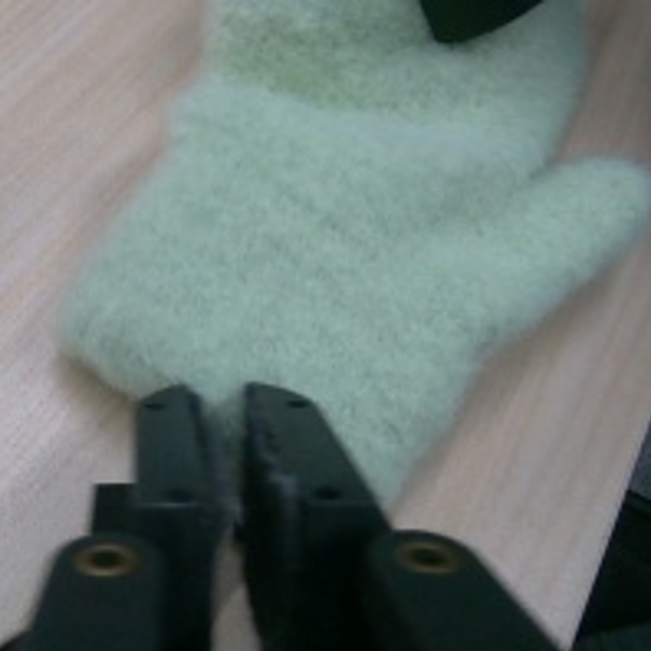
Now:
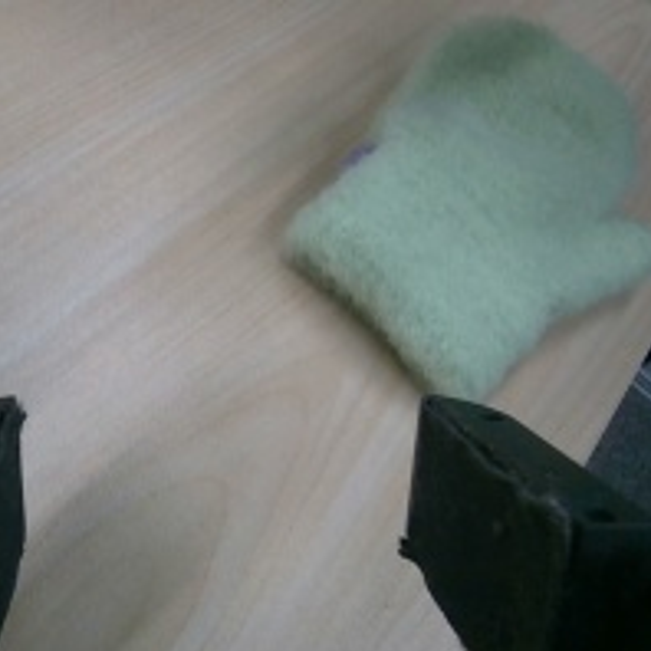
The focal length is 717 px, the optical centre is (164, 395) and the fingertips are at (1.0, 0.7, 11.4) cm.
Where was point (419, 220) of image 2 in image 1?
[224, 275]
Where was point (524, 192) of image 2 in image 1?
[395, 176]
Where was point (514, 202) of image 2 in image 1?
[381, 197]
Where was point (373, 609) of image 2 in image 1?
out of view
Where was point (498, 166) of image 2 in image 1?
[345, 145]
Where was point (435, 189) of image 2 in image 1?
[247, 212]
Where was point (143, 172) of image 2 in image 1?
out of view
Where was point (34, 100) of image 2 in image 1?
out of view
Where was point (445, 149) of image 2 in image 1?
[257, 141]
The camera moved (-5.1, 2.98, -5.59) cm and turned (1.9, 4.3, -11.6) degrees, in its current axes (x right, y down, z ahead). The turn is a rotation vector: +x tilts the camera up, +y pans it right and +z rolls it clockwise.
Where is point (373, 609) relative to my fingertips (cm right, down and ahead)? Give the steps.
In image 1: out of view, so can't triangulate
Estimated depth: about 14.3 cm
Right of the camera = (x - centre x) * depth / focal length = (373 - 164) * 14.3 / 717 = 4.2 cm
Down from the camera = (y - centre y) * depth / focal length = (609 - 395) * 14.3 / 717 = 4.3 cm
From the fingertips = (right, down, depth) - fingertips = (4.2, 4.3, 14.3) - (1.0, 0.7, 11.4) = (3.2, 3.6, 2.9) cm
Between the fingers? no
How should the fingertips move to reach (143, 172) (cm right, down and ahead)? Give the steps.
In image 1: out of view, so can't triangulate
Estimated depth: about 17.5 cm
Right of the camera = (x - centre x) * depth / focal length = (143 - 164) * 17.5 / 717 = -0.5 cm
Down from the camera = (y - centre y) * depth / focal length = (172 - 395) * 17.5 / 717 = -5.4 cm
From the fingertips = (right, down, depth) - fingertips = (-0.5, -5.4, 17.5) - (1.0, 0.7, 11.4) = (-1.5, -6.1, 6.1) cm
Between the fingers? no
